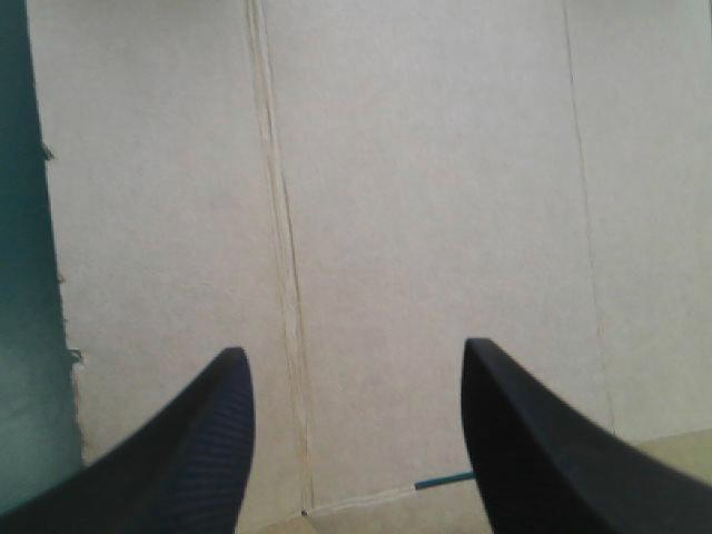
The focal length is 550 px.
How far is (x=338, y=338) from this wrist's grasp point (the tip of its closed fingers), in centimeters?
18.0

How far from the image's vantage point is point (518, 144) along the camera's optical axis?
31.9 cm

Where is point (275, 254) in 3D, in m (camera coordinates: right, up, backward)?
(-0.041, -0.008, -0.294)

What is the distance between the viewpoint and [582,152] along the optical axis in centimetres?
32.7

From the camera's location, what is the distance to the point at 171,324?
28.3 centimetres

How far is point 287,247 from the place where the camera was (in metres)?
0.295

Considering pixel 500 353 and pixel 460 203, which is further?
pixel 460 203

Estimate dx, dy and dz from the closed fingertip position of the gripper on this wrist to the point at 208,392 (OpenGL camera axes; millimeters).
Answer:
(-26, 5, 25)

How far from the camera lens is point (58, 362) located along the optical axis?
0.276 m

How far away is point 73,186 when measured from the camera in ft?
0.905

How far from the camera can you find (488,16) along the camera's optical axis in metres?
0.317

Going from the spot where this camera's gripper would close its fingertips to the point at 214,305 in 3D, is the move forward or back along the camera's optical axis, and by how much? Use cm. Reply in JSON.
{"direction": "forward", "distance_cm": 16.7}

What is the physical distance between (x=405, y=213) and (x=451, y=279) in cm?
4.6

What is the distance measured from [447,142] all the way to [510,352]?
0.125 metres

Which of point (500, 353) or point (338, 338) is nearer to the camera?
point (500, 353)

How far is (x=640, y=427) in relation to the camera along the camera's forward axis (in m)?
0.331

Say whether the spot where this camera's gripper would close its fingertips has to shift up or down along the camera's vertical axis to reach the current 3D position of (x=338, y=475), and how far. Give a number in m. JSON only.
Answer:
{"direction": "down", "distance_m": 0.096}

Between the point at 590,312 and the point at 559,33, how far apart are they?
0.164 metres

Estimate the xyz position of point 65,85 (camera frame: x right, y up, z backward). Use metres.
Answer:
(-0.143, 0.077, -0.277)

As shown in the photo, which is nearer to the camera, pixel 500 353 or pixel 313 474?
pixel 500 353

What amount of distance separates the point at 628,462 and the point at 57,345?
0.275 meters

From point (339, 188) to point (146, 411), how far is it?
5.97 inches

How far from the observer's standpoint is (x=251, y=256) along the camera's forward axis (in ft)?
0.957

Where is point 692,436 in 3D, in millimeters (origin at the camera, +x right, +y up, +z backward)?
(208, -121, -340)
